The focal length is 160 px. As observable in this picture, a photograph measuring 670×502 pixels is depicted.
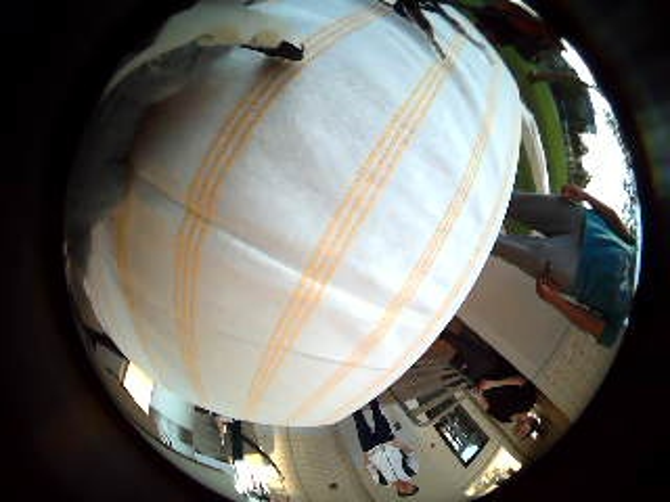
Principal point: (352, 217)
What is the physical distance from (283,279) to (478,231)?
0.582 ft

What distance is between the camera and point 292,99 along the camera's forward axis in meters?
0.06

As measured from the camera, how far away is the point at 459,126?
96 mm

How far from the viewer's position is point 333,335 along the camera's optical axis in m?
0.10

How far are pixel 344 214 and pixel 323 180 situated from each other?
0.02 meters

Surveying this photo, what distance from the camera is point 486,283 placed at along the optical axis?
1060mm

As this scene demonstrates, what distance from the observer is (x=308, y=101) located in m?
0.06

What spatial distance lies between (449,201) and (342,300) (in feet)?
0.35

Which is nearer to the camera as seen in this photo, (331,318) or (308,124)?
(308,124)

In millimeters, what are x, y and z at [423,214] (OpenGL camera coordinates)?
(51, 12, -102)

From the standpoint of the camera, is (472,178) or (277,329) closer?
(277,329)

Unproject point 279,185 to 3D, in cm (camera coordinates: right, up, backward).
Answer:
(-3.4, 2.3, -7.1)

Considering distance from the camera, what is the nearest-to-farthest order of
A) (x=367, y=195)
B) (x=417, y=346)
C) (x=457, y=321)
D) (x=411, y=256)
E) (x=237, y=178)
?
(x=237, y=178)
(x=367, y=195)
(x=411, y=256)
(x=417, y=346)
(x=457, y=321)

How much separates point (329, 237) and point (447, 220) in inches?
3.61

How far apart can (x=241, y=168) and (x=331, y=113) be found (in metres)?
0.05

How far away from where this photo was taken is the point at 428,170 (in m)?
0.10

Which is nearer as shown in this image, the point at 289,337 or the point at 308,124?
the point at 308,124

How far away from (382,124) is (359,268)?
0.09 metres

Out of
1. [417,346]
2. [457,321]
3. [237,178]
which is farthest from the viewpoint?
[457,321]

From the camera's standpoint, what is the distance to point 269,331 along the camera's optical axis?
0.09 metres

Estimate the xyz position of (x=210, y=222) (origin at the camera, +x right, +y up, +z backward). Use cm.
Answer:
(-7.0, 0.5, -6.3)

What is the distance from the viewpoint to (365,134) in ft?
0.25

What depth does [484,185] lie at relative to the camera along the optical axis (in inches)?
4.76
